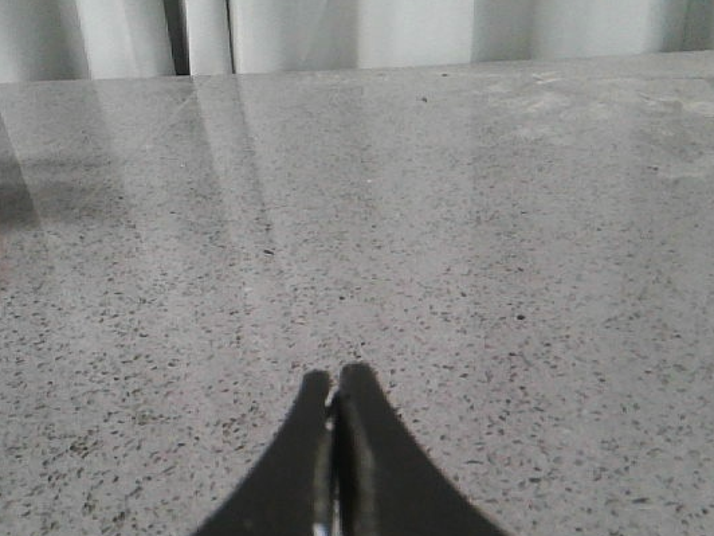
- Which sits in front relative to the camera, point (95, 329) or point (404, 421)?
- Point (404, 421) is nearer the lens.
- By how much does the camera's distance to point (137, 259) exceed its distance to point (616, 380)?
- Something like 9.2 cm.
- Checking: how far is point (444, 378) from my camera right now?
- Its depth is about 23.9 cm.
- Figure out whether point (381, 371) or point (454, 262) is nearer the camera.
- That's point (381, 371).
